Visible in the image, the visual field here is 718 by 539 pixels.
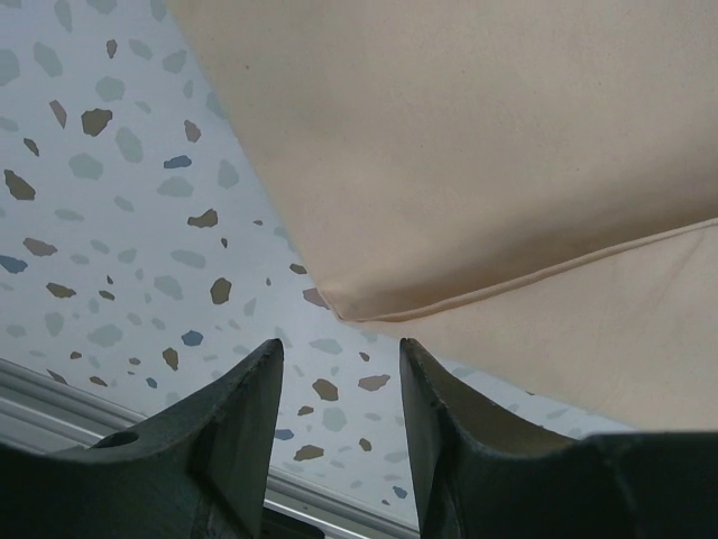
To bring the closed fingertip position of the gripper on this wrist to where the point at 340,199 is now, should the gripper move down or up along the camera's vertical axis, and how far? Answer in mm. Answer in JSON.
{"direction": "up", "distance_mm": 64}

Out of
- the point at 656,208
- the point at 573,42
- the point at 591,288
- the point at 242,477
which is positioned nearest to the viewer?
the point at 242,477

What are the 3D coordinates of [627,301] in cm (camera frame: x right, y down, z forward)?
(14.8, 1.6, 24.5)

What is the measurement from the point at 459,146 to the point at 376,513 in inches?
11.77

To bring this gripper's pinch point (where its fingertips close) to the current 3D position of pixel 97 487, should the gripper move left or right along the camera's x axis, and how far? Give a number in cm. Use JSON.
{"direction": "left", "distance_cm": 2.0}

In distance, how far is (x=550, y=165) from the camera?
0.217m

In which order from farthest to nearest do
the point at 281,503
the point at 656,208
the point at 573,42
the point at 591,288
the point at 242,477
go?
the point at 281,503 → the point at 591,288 → the point at 656,208 → the point at 573,42 → the point at 242,477

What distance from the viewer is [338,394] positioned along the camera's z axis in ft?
0.986

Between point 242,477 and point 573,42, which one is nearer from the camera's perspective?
point 242,477

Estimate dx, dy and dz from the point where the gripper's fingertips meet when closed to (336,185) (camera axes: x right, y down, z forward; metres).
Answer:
(-0.008, -0.071, 0.083)

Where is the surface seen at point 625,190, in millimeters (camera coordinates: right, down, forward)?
(130, -42, 218)

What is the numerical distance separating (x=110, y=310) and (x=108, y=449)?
0.255 meters

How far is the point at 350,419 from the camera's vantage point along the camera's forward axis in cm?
31.0

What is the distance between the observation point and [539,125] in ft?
0.684

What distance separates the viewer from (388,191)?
0.756ft

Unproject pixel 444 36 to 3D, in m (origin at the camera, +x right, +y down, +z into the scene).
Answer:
(0.035, -0.106, 0.195)

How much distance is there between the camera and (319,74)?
20.7 cm

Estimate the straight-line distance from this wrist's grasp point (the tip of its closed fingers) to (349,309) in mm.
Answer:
118

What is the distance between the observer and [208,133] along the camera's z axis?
22.6 centimetres

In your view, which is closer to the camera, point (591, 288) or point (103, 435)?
point (591, 288)

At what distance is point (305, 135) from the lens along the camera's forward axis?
221mm

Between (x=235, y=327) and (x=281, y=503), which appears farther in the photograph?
(x=281, y=503)

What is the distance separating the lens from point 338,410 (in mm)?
307

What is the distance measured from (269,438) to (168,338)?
20.1cm

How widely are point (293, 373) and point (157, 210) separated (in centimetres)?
13.3

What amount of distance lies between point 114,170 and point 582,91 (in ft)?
0.801

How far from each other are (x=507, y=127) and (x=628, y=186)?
0.227 ft
